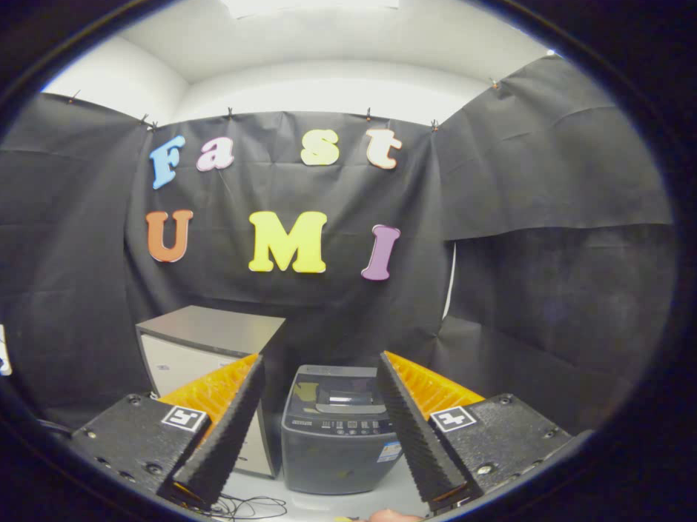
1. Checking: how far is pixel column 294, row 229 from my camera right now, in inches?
Looks like 42.5 in.
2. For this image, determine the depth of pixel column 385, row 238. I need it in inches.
Roughly 44.9 in from the viewpoint.
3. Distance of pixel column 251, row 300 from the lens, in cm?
107.7 cm or so.
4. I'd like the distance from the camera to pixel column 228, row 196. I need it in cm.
Roughly 103.5 cm from the viewpoint.
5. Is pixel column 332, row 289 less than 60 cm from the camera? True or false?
False
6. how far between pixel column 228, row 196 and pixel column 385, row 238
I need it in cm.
Somewhere around 81.1 cm.
